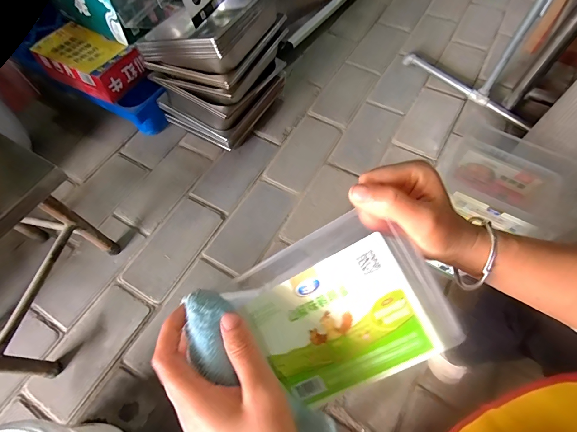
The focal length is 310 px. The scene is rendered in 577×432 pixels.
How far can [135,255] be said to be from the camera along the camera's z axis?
85.5cm

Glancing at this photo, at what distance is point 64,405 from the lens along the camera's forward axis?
0.692 meters

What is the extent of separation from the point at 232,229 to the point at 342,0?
3.395 ft

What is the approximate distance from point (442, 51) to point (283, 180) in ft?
2.984

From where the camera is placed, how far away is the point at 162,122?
993mm

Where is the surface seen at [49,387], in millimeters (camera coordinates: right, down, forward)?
(-544, 389, 708)

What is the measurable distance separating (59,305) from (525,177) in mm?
1122

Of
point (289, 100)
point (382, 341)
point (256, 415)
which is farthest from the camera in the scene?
point (289, 100)

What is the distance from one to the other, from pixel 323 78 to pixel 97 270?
96.6 cm

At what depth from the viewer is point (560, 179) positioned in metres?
0.575

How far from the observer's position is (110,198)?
950 millimetres

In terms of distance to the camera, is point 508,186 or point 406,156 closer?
point 508,186

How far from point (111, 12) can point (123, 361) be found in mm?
902

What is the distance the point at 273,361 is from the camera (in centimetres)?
25.7

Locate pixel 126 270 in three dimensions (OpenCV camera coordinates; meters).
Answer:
(-0.434, 0.147, 0.837)

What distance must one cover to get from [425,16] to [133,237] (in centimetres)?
145.2

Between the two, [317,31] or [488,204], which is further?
[317,31]

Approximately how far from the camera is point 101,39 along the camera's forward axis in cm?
93.1

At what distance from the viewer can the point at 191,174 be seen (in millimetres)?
968

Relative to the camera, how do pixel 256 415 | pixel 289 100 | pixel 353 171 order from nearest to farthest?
pixel 256 415
pixel 353 171
pixel 289 100

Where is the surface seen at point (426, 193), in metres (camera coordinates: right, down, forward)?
(0.103, -0.017, 0.233)

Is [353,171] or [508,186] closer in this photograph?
[508,186]

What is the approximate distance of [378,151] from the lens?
101.6 cm
